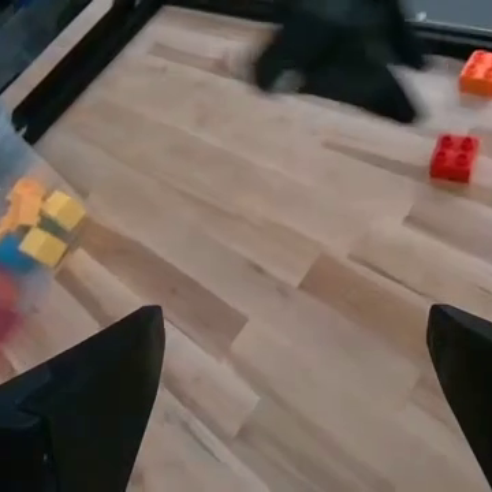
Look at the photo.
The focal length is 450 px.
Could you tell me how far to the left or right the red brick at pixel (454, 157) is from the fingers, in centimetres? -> right: 14.7 centimetres
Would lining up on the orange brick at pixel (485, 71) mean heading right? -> yes
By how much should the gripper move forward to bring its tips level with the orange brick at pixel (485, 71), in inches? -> 12.5 inches
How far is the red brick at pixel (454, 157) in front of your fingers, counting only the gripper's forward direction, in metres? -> 0.266 metres
